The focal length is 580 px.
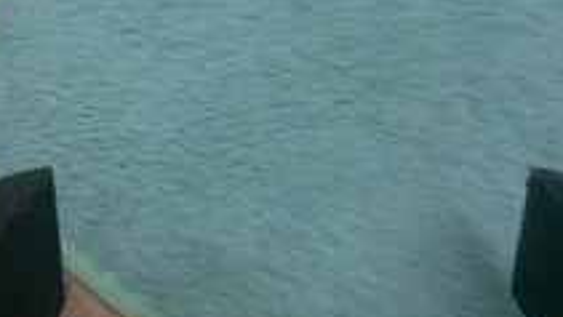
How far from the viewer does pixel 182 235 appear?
12.4cm

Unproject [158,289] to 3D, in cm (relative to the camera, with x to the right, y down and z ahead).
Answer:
(-2.6, 2.7, 11.9)

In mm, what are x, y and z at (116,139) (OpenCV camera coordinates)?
(-40, -4, 135)

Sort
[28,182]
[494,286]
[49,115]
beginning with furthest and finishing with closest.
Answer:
[49,115]
[494,286]
[28,182]

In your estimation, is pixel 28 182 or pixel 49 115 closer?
pixel 28 182

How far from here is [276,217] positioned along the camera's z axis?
0.125 m

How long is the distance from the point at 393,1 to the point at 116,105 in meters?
0.074

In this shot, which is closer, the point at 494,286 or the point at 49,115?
the point at 494,286

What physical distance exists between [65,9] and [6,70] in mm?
23

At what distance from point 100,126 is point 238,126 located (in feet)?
0.111

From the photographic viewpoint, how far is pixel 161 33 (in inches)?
5.84

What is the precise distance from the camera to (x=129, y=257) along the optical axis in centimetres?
12.2

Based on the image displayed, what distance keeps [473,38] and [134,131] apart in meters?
0.084

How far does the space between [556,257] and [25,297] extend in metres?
0.076

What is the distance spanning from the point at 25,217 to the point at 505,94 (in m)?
0.105

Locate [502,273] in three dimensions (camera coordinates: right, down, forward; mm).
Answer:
(43, 23, 117)

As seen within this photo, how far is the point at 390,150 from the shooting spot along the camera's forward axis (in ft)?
0.426

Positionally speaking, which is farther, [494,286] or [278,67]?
[278,67]

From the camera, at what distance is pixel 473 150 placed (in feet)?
0.424

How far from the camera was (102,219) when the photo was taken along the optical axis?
126 millimetres

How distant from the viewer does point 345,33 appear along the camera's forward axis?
0.474ft

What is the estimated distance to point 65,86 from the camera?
143mm

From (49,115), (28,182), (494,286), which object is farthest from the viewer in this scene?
(49,115)
